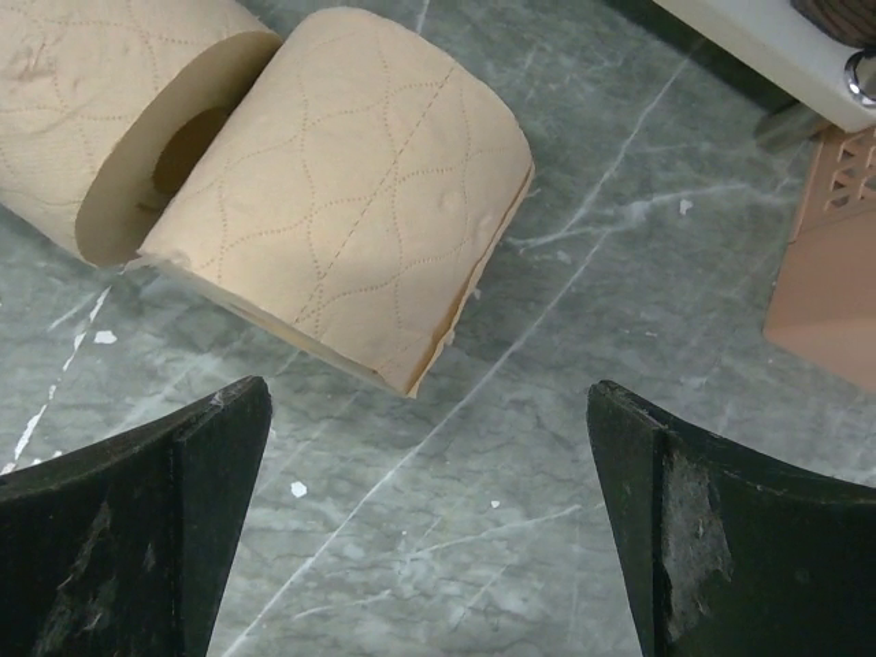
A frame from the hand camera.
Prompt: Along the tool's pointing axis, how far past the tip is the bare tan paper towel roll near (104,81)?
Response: I'd say 77 millimeters.

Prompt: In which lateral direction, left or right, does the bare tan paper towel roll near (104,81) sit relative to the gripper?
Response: Should be left.

